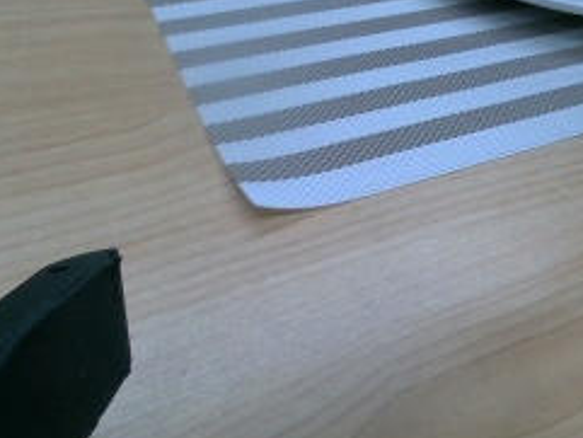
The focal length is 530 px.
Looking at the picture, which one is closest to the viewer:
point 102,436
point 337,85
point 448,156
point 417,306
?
point 102,436

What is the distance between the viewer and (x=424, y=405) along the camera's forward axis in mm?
131

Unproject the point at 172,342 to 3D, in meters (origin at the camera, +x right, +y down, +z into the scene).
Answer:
(-0.031, 0.032, 0.138)

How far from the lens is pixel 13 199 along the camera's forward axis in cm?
16.3

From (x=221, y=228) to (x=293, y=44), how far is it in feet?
0.324

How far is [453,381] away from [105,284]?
0.096m

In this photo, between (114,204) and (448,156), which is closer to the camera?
(114,204)

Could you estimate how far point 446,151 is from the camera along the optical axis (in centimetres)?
18.8

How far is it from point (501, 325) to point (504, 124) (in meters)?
0.087

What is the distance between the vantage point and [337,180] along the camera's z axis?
175 mm

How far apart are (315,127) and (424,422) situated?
0.108m

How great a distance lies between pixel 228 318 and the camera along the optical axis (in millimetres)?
143

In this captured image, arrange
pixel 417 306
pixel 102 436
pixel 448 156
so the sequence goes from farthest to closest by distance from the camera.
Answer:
pixel 448 156 > pixel 417 306 > pixel 102 436

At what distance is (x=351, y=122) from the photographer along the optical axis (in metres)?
0.194

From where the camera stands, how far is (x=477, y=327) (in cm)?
14.6

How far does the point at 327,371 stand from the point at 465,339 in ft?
0.133

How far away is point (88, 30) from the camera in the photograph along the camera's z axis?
219 mm

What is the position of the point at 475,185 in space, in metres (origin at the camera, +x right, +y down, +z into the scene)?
(0.064, -0.012, 0.179)

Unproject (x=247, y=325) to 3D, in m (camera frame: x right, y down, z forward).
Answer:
(-0.012, 0.029, 0.142)

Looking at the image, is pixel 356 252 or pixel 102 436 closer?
pixel 102 436

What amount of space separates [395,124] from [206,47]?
83 millimetres

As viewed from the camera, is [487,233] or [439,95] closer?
[487,233]

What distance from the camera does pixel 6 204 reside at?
0.532 ft
